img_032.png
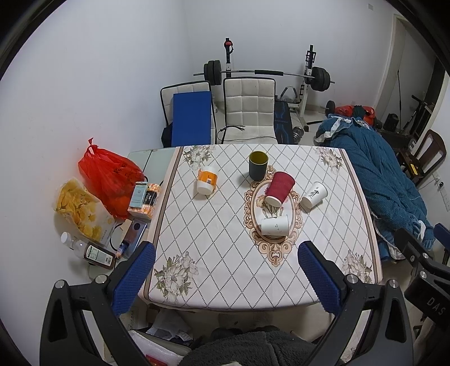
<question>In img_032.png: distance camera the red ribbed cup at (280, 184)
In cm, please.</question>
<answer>58.9 centimetres.</answer>
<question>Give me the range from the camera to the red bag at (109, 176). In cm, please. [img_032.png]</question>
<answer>55.6 centimetres.</answer>
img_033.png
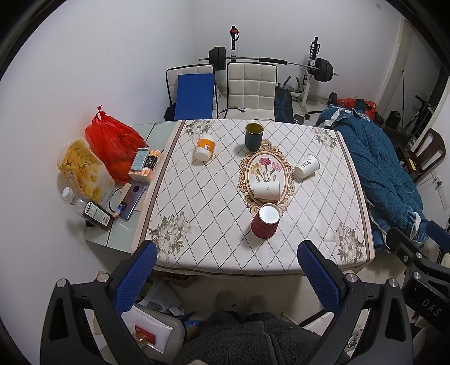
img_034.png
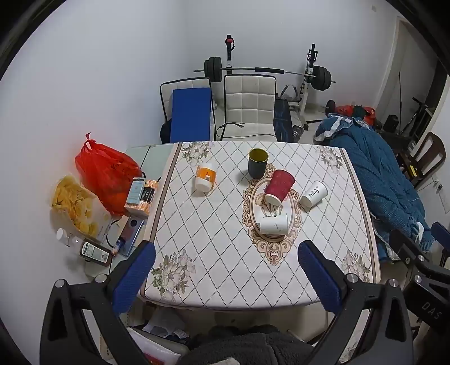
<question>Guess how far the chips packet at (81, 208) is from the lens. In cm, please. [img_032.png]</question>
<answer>43.7 centimetres.</answer>
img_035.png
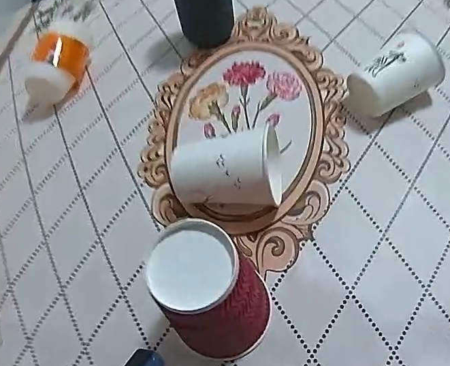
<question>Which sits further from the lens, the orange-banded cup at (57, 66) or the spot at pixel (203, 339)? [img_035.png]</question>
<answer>The orange-banded cup at (57, 66).</answer>
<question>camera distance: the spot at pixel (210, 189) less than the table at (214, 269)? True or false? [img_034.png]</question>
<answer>False.</answer>
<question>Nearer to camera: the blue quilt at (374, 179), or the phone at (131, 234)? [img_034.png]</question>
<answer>The phone.</answer>
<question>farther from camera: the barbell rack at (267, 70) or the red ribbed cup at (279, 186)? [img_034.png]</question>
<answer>The barbell rack.</answer>
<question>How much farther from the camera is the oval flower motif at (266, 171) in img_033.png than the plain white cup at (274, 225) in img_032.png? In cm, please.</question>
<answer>14.6 centimetres.</answer>
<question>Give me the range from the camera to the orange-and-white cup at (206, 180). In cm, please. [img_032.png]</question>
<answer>62.5 centimetres.</answer>
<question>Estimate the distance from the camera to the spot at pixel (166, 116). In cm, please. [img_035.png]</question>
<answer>47.3 centimetres.</answer>
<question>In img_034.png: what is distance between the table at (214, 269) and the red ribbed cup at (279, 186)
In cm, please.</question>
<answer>35.0 centimetres.</answer>
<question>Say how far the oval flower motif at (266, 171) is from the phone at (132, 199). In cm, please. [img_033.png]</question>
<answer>54.1 centimetres.</answer>
